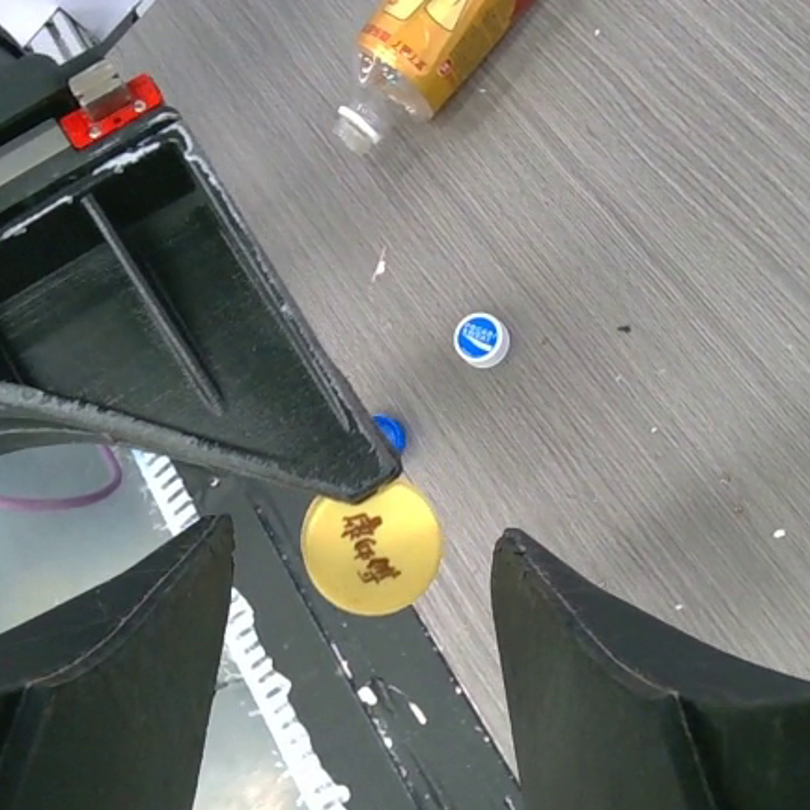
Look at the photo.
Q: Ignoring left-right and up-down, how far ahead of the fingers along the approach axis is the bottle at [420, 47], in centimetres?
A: 35.3
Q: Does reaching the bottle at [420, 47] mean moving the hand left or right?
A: right
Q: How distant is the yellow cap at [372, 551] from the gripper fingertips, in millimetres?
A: 4
